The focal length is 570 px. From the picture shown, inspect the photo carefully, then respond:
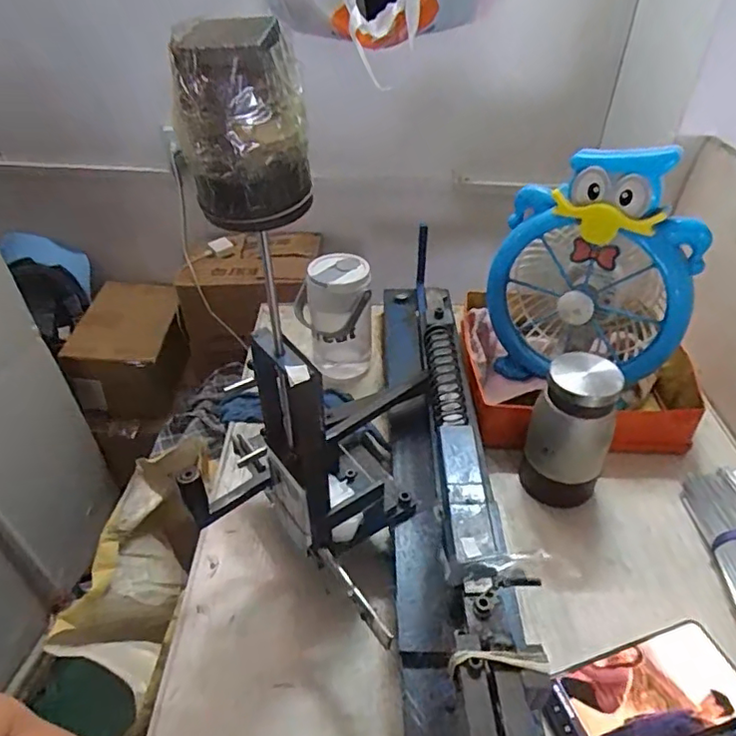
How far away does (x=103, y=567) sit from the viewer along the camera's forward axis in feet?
2.177

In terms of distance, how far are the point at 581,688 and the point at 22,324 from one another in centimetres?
102.2

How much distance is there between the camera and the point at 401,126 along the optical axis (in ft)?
3.466

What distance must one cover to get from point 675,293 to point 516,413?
22.0 cm

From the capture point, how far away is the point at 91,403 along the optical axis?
1.200 metres

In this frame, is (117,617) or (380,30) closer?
(117,617)

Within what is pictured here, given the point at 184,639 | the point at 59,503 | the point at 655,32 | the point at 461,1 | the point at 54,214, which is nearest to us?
the point at 184,639

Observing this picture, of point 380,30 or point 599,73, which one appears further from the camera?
point 599,73

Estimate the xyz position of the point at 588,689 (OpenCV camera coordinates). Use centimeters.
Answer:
(17.8, 25.9, 45.6)

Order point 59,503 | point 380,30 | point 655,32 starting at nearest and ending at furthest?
point 380,30
point 655,32
point 59,503

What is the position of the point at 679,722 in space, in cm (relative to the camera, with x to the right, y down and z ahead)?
(23.8, 27.1, 43.4)

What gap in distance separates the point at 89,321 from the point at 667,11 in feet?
4.120

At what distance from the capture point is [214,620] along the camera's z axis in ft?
1.680

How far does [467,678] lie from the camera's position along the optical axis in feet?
1.051

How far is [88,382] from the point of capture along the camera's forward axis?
119.0cm

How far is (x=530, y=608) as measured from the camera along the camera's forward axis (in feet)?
1.683

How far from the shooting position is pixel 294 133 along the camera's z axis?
0.883 ft

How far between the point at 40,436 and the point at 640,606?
105.7 centimetres

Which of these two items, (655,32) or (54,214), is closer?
(655,32)

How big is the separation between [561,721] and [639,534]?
0.692ft

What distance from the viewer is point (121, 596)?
2.164 ft

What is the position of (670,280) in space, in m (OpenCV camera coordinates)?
(0.333, -0.096, 0.624)

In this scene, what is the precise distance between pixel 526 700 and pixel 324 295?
0.494 meters
